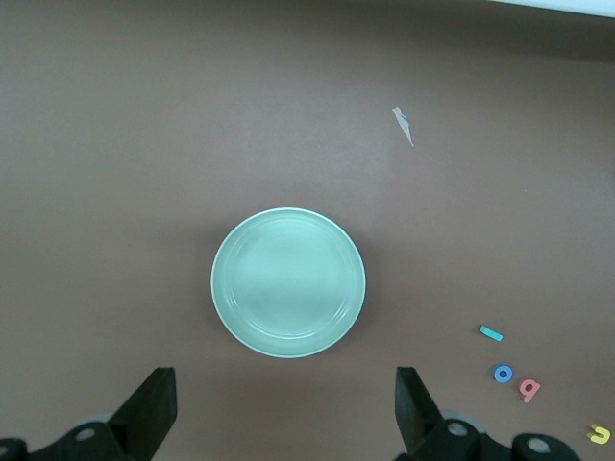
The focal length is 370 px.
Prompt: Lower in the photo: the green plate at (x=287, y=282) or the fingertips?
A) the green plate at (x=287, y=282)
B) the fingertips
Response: B)

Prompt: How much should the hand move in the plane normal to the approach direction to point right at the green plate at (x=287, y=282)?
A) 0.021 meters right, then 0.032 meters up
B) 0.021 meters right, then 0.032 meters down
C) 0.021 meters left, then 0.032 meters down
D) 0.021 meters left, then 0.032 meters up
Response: C)

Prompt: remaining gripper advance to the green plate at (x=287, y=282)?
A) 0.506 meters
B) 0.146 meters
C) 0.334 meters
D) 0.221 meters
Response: C)

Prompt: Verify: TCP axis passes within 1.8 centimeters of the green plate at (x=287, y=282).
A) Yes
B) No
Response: B)

